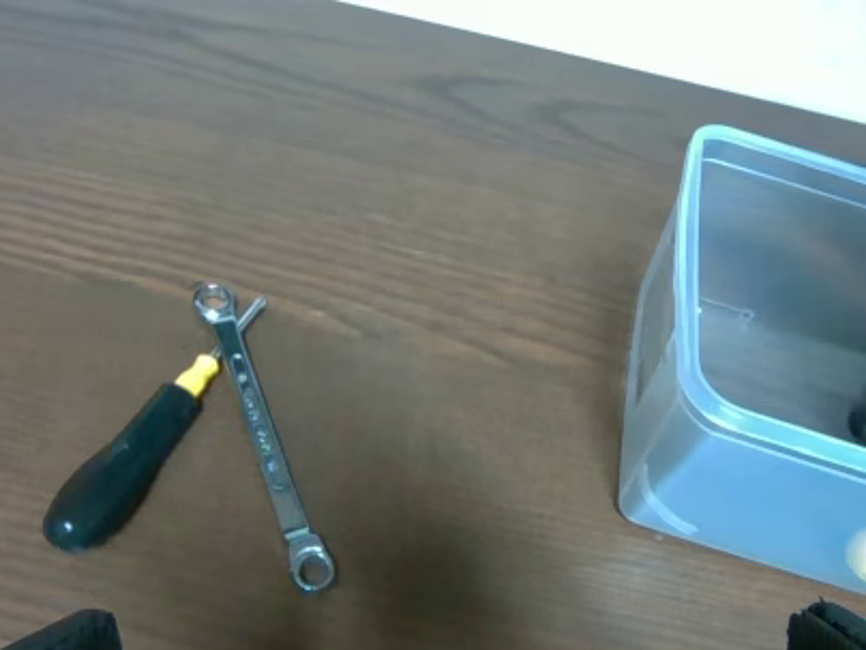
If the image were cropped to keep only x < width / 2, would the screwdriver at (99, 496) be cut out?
No.

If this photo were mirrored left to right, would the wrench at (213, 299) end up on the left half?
No.

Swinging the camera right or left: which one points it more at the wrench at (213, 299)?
Left.

